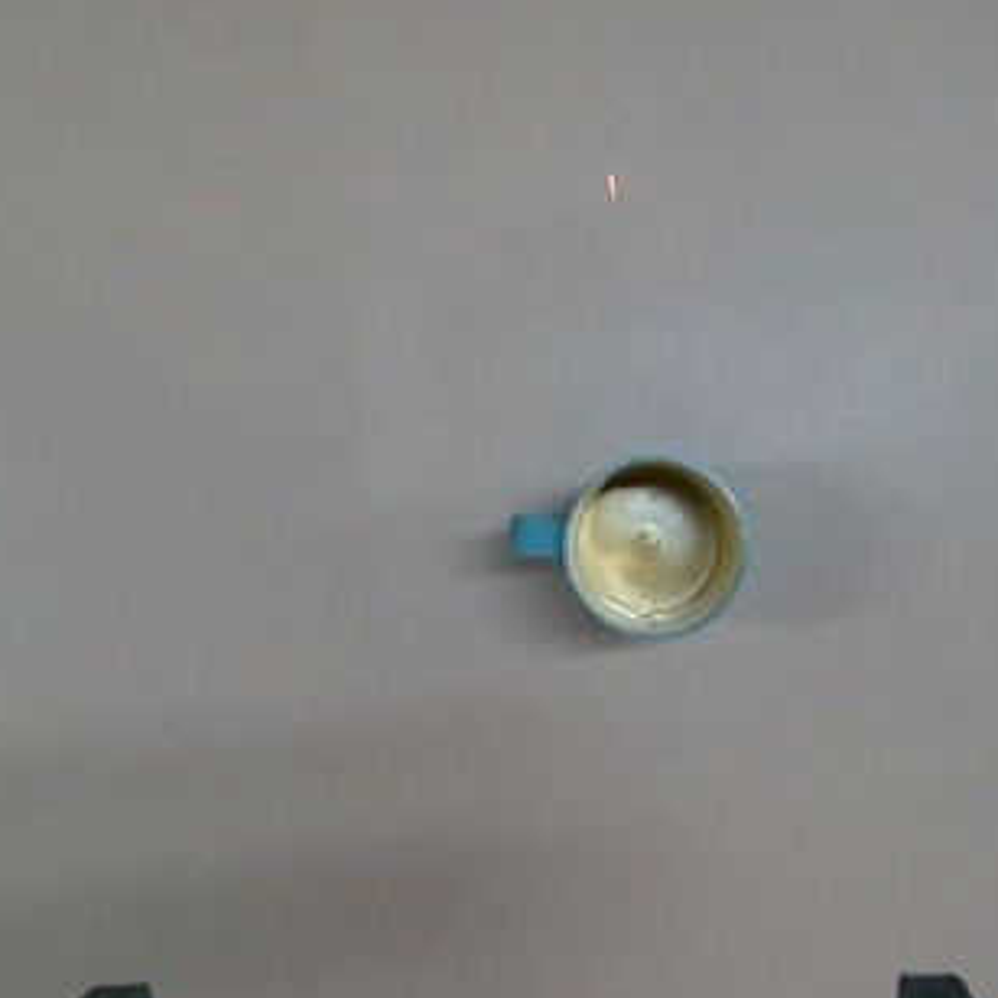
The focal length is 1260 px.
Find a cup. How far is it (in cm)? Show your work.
Pixel: (651, 547)
Opposite edges: (574, 588), (739, 505)
Size in the image = √((739 - 574)² + (588 - 505)²) = 185 px
Physical size ≈ 8.9 cm
Distance from the camera = focal length · physical size / size in the image = 1260 · 8.9 / 185 = 60.6 cm
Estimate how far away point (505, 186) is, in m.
0.645
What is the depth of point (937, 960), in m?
0.658
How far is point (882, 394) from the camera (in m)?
0.652
